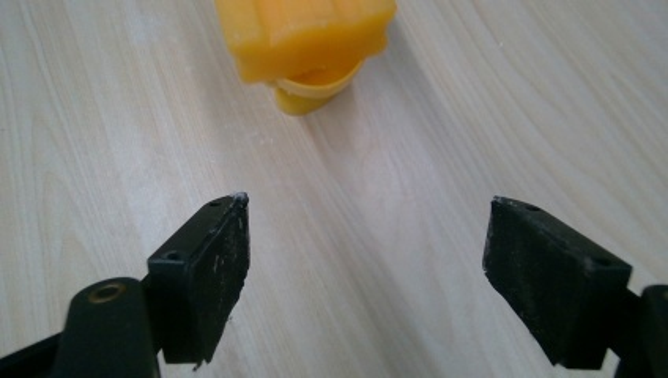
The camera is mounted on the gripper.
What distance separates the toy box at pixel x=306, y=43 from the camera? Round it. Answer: about 14 cm
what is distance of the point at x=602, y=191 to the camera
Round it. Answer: about 21 cm
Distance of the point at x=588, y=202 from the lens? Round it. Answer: about 21 cm
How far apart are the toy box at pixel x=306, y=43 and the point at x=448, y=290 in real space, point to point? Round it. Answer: about 15 cm
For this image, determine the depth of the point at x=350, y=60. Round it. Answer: about 16 cm
